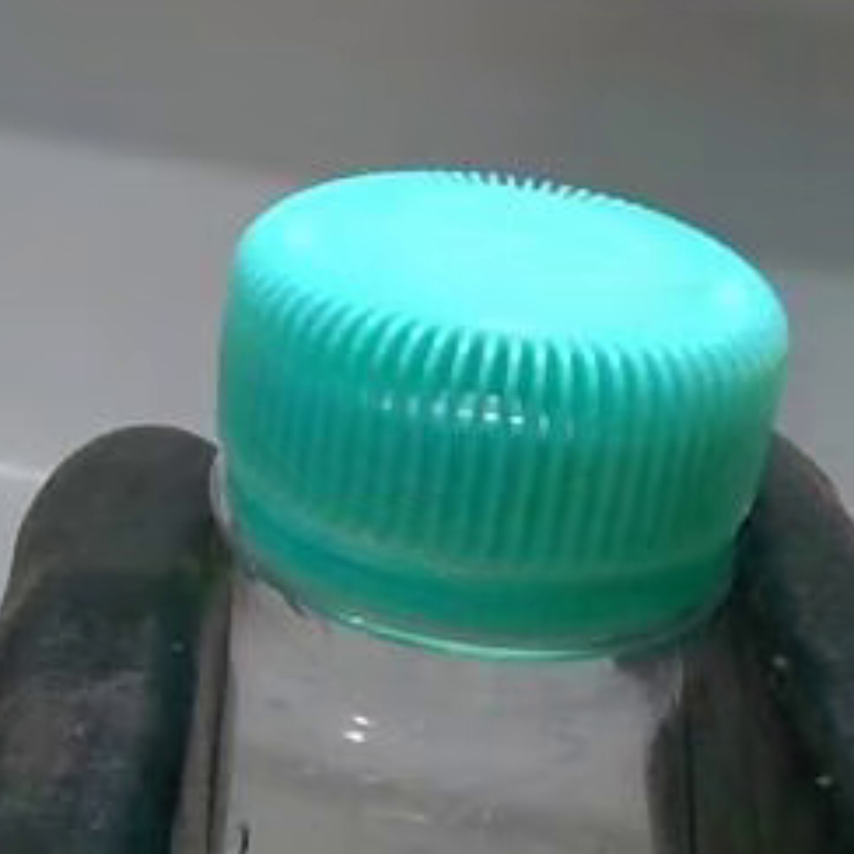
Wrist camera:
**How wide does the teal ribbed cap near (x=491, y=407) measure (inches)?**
Around 1.2 in.

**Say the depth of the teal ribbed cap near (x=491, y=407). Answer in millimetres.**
Around 67 mm.

